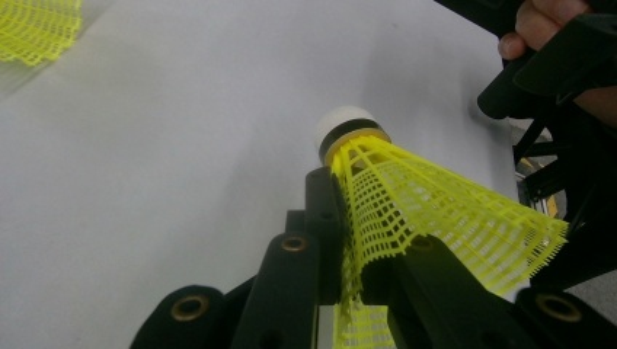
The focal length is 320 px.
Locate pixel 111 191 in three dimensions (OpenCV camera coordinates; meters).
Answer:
(-0.080, 0.007, 0.127)

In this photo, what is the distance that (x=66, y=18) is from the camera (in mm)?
156

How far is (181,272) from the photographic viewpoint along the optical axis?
11.9 cm

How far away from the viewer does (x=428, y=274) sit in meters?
0.063

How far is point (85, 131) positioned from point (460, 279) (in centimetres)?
15.3

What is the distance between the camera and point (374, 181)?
86mm

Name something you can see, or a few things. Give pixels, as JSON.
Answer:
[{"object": "netting", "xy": [406, 199]}]

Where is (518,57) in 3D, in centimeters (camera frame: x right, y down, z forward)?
(12.4, -7.0, 18.5)

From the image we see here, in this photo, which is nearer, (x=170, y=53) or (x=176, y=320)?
(x=176, y=320)

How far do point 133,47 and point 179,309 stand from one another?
0.163 meters

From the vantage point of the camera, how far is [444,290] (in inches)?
2.30

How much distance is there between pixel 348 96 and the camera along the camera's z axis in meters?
0.202

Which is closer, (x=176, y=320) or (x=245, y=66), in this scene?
(x=176, y=320)

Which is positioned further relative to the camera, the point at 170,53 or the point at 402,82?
the point at 402,82

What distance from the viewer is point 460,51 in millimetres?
279

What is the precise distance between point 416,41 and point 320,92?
0.124 meters

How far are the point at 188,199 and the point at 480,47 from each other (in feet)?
0.978

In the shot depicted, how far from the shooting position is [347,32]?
0.240 m
